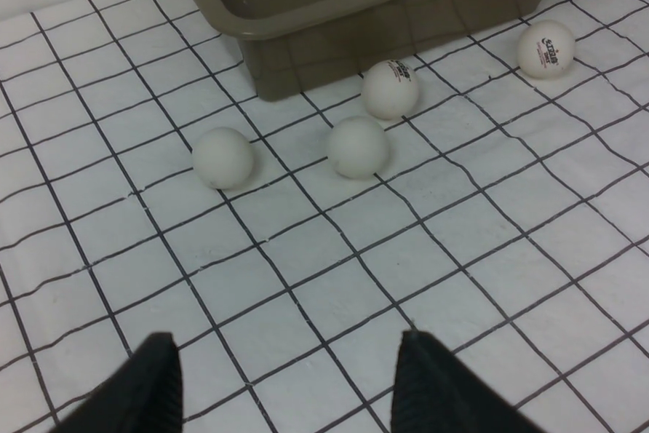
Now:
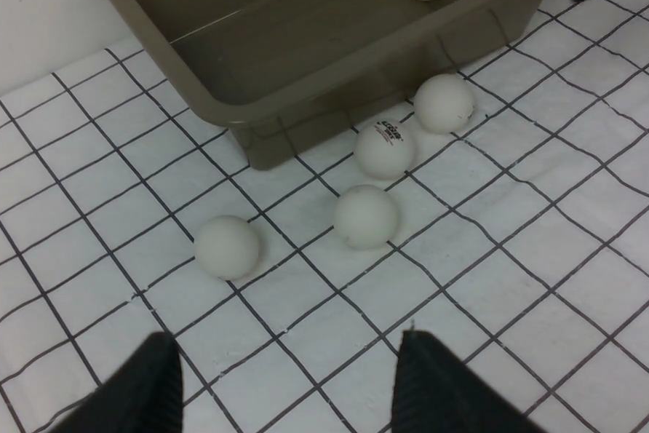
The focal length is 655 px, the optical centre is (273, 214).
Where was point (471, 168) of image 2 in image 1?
[467, 121]
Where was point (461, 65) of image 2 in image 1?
[473, 31]
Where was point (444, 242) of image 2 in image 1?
[429, 181]
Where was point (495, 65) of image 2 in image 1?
[505, 35]
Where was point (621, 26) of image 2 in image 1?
[633, 14]
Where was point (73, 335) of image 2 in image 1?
[69, 220]
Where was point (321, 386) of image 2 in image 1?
[292, 289]
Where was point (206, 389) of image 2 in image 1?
[184, 279]
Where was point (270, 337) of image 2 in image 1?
[251, 243]
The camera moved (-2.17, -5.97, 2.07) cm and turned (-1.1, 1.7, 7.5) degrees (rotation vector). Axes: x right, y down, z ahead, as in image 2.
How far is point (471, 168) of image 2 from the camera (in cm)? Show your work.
Same point in image 1: (467, 121)
Lens distortion: small
With the camera's turn undone = (467, 121) rotated by (1.1, -1.7, -7.5) degrees = (432, 86)
Disparity in y = 86 − 168 = -82 px
Pixels from centre = 86 − 214 = -128 px
Depth = (focal length × move down − pixels from centre × move ahead) / disparity = (655 × (-5.97) − (-128) × 2.07) / (-82) = (-3910.35 − (-264.96)) / (-82) = -3645.39 / (-82) = 44.5 cm
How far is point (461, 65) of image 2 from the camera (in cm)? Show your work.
Same point in image 1: (473, 31)
Lens distortion: small
With the camera's turn undone = (473, 31) rotated by (1.1, -1.7, -7.5) degrees = (427, -4)
Disparity in y = -4 − 65 = -69 px
Pixels from centre = -4 − 214 = -218 px
Depth = (focal length × move down − pixels from centre × move ahead) / disparity = (655 × (-5.97) − (-218) × 2.07) / (-69) = (-3910.35 − (-451.26)) / (-69) = -3459.09 / (-69) = 50.1 cm
